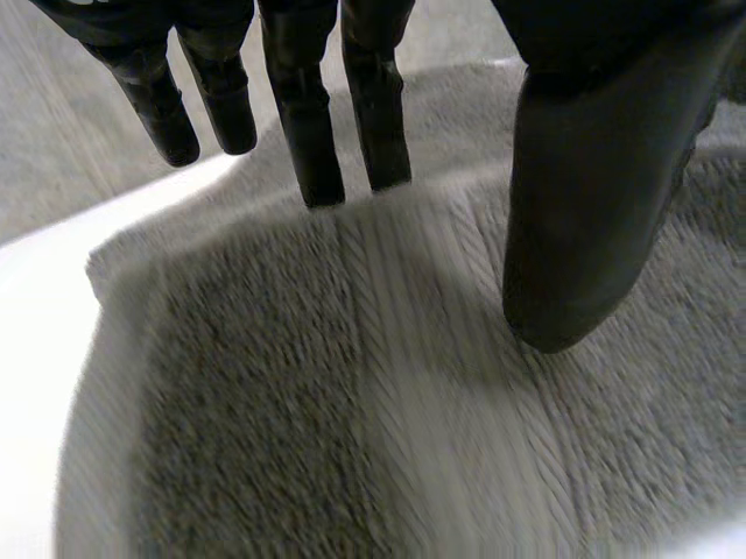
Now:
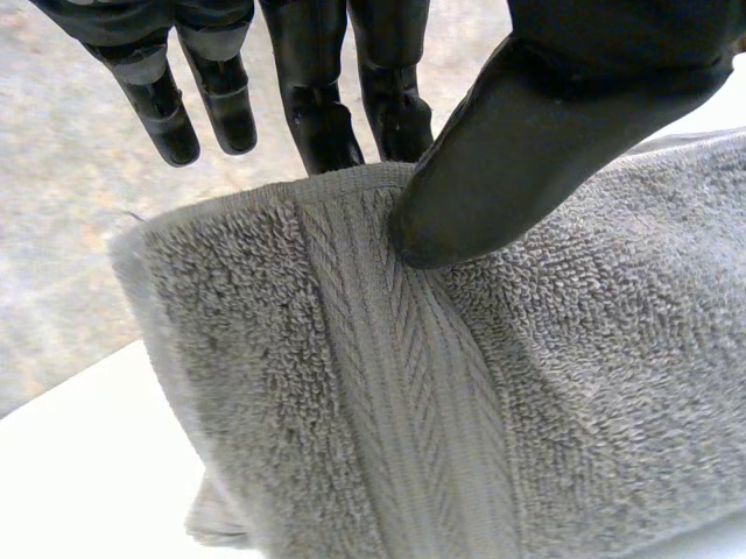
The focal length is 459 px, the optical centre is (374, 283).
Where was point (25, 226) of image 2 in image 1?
out of view
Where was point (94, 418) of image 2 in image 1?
out of view
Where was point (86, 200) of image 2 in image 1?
out of view
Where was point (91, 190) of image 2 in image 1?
out of view
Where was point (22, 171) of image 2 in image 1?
out of view
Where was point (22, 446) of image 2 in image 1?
out of view
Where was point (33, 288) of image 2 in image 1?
out of view
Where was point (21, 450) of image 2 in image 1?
out of view
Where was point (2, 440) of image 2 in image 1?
out of view
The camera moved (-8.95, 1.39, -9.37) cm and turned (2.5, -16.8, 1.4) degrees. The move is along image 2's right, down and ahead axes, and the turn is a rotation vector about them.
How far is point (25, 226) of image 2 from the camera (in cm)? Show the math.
Same point in image 1: out of view, so can't triangulate
Depth ≈ 57.6 cm
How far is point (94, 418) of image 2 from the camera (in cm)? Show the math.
Same point in image 1: out of view, so can't triangulate
Depth ≈ 49.0 cm
